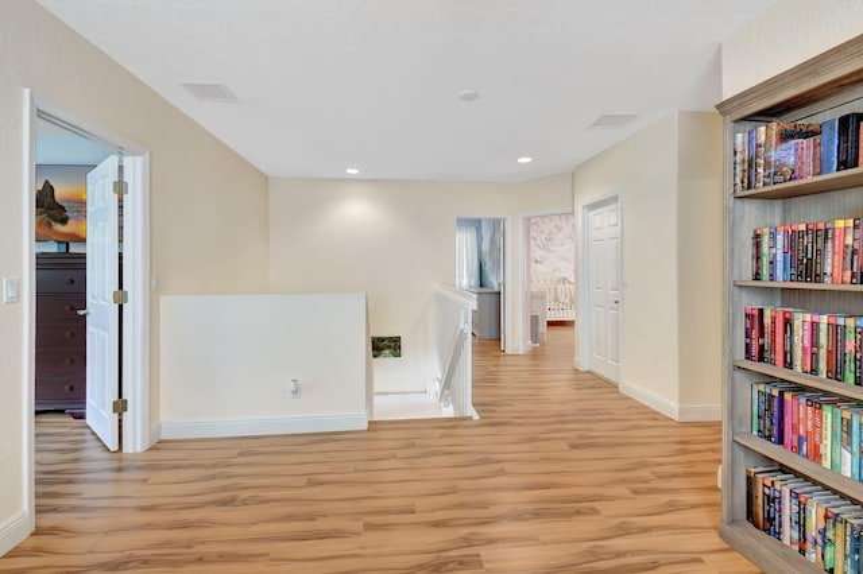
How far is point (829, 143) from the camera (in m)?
1.593
